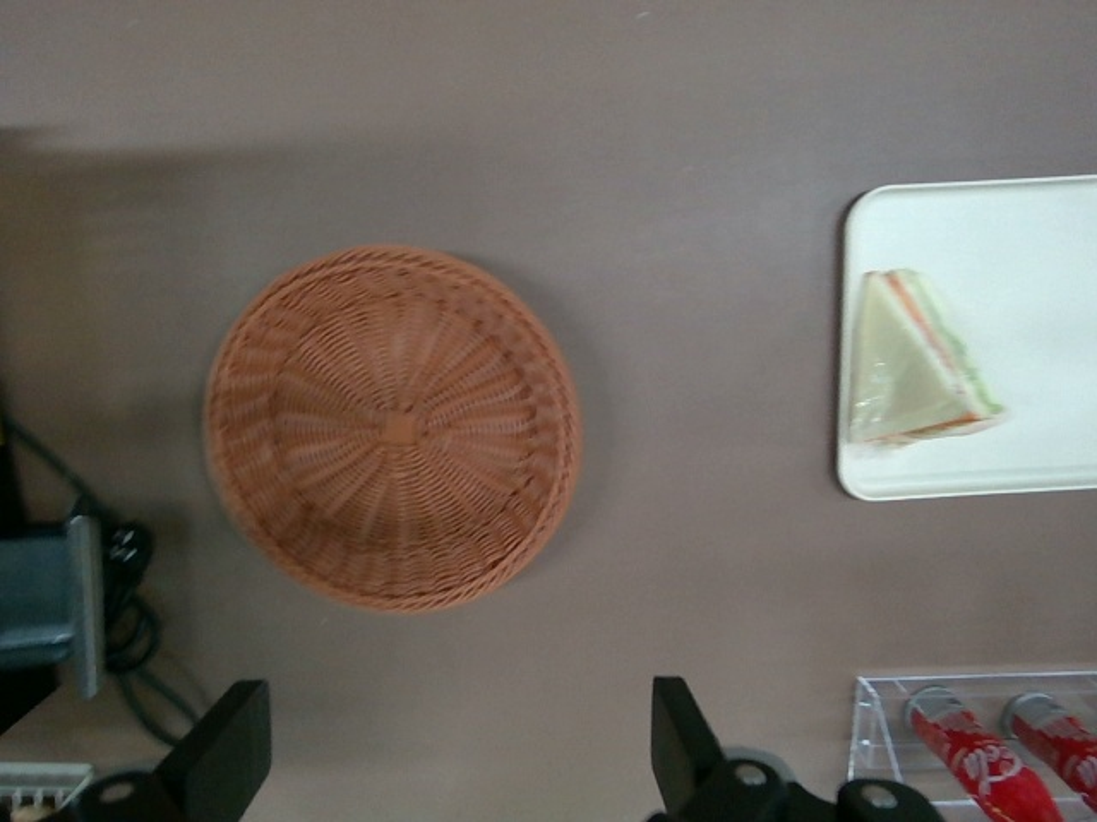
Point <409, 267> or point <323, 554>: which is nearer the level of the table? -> Point <323, 554>
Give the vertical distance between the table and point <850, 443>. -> About 0 mm
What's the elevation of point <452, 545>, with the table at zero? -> About 19 mm
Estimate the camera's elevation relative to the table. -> About 564 mm
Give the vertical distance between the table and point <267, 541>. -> About 49 mm
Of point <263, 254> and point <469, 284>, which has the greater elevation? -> Point <469, 284>
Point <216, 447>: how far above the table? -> About 54 mm
